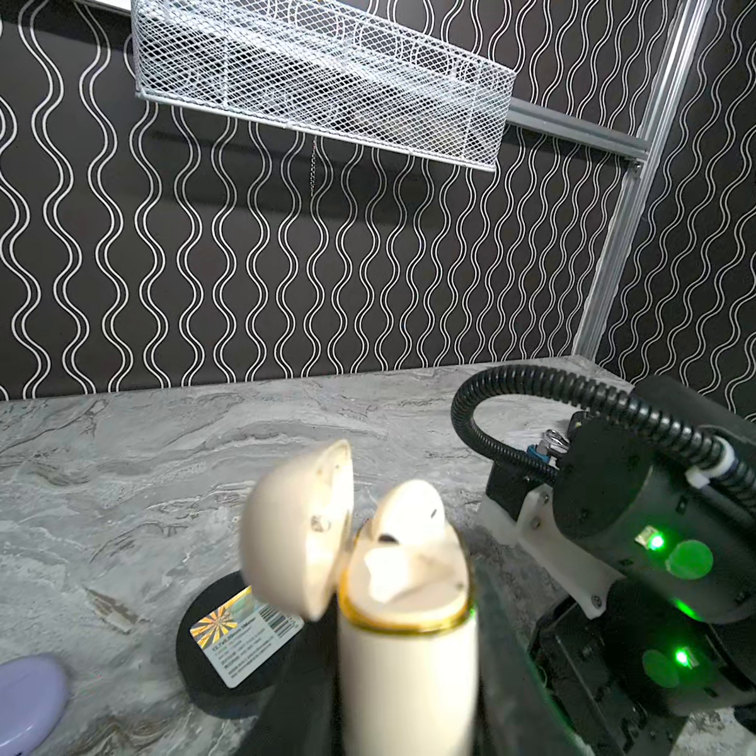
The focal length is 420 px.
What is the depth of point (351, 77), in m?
0.469
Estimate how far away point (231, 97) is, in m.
0.379
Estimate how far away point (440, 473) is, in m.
0.485
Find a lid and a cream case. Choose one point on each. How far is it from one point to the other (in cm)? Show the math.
Lid: at (299, 530), depth ≈ 7.0 cm
Cream case: at (408, 668), depth ≈ 5.9 cm
Offset in the image plane ≈ 2.3 cm
Depth offset = 7.0 - 5.9 = 1.1 cm
Total distance = √(offset in the image plane² + depth offset²) = √(2.3² + 1.1²) = 2.5 cm
